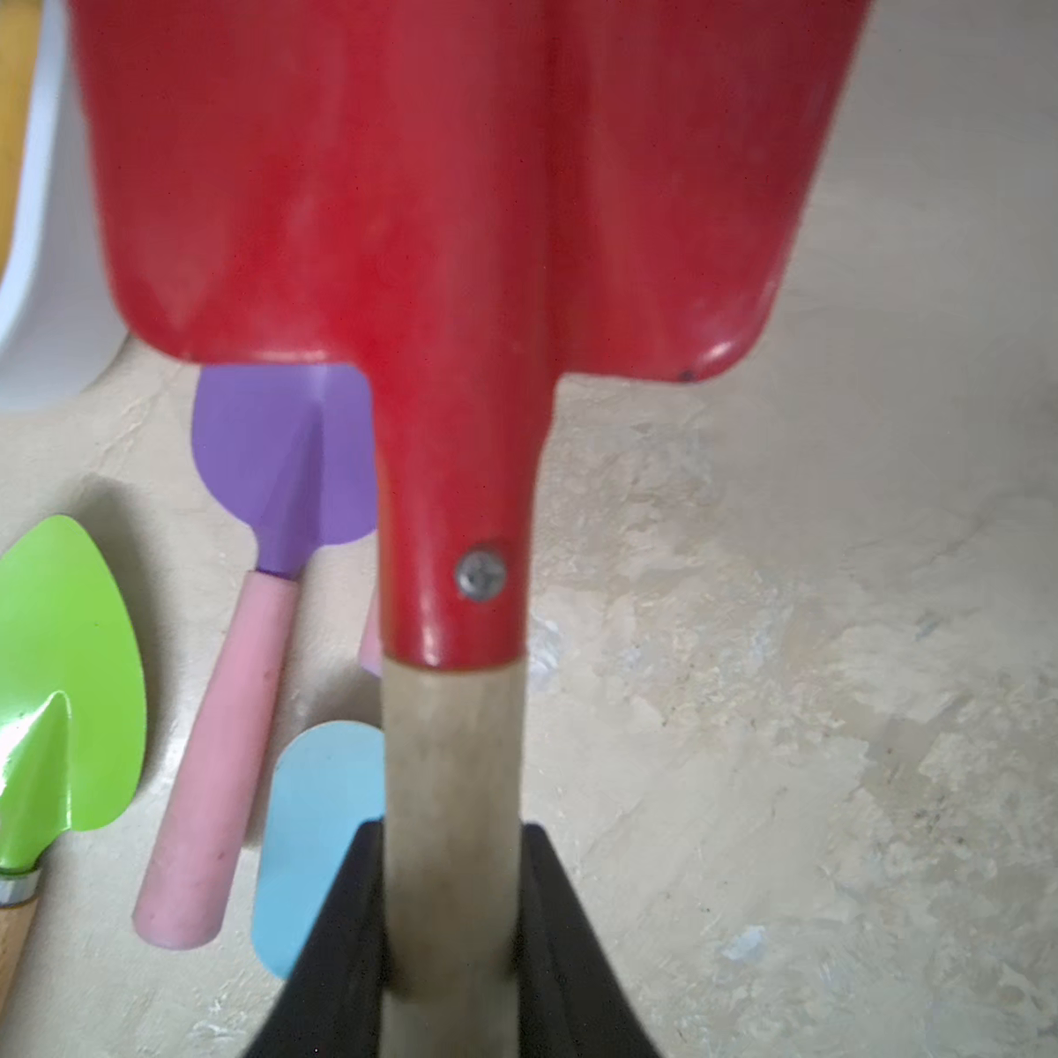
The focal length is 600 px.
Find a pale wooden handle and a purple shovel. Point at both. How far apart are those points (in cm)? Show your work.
Pale wooden handle: pixel (451, 714), depth ≈ 6.9 cm
Purple shovel: pixel (280, 431), depth ≈ 20.0 cm
Offset in the image plane ≈ 7.5 cm
Depth offset = 20.0 - 6.9 = 13.1 cm
Total distance = sqrt(offset in the image plane^2 + depth offset^2) = sqrt(7.5^2 + 13.1^2) = 15.1 cm
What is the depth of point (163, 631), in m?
0.209
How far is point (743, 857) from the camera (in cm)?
20.7
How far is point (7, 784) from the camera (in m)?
0.209
